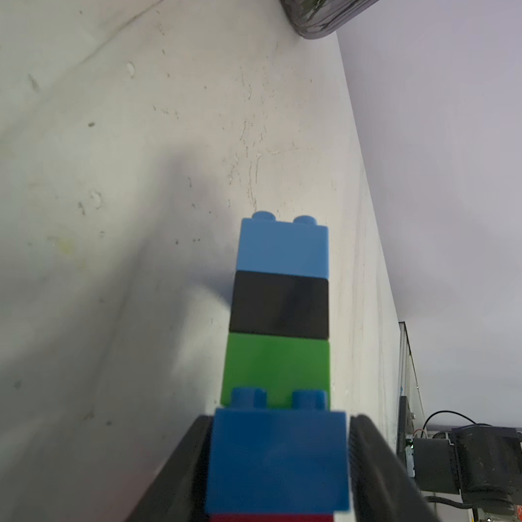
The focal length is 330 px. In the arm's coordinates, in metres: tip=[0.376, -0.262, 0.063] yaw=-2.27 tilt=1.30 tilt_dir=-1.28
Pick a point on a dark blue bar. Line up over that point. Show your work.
Dark blue bar: at (277, 460)
Going straight down, the gripper lands at: (171, 431)
Error right in the picture ≈ -0.018 m, after correcting for the viewing angle (in raw pixels, the point is right of the landing spot)
Error up in the picture ≈ -0.005 m
Picture right, in the arm's axes = (cos(yaw), sin(yaw)) = (cos(-2.27), sin(-2.27)) = (-0.644, -0.765)
Picture up, in the arm's axes = (-sin(yaw), cos(yaw)) = (0.765, -0.644)
Move = error right × picture right + error up × picture up = -0.018 × (-0.644, -0.765) + (-0.005) × (0.765, -0.644) = (0.008, 0.017) m
Goal = tip + move = (0.376, -0.262) + (0.008, 0.017) = (0.384, -0.245) m
Distance to move = √(0.008² + 0.017²) = 0.019 m
Lined up before moving (within 0.02 m)? 0.019 < 0.02, so yes
